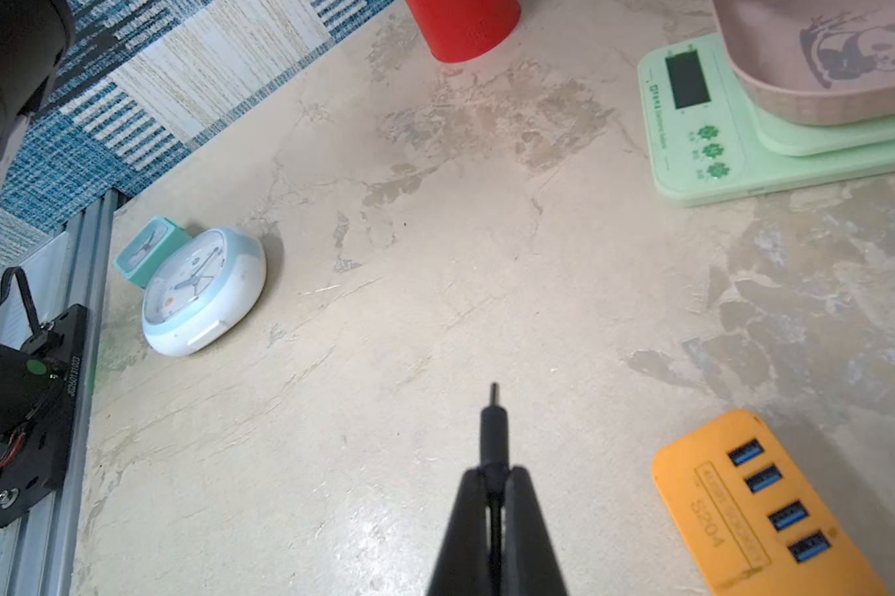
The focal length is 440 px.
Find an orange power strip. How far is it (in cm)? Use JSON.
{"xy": [782, 566], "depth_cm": 15.2}
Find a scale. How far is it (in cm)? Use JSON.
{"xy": [725, 151], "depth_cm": 26.0}
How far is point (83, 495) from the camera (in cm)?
33.1
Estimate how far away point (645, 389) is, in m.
0.228
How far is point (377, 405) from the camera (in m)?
0.281
